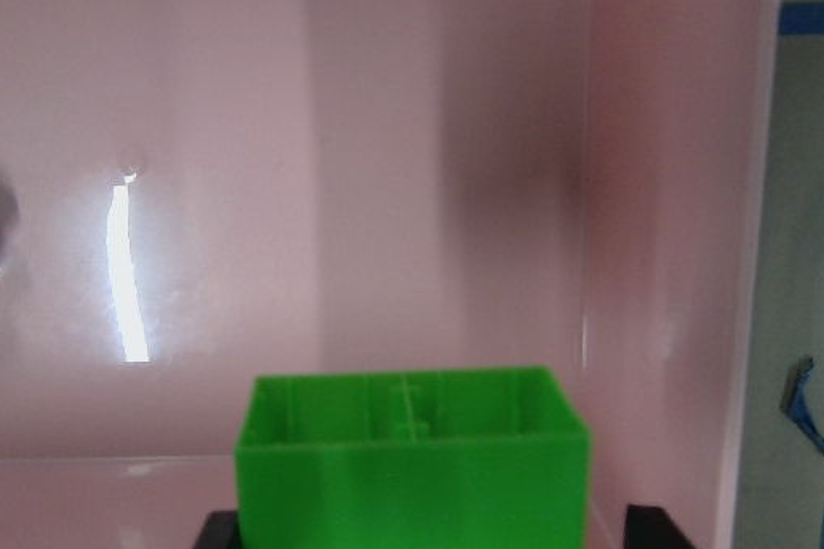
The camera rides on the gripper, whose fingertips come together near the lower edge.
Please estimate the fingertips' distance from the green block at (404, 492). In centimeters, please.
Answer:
2.8 cm.
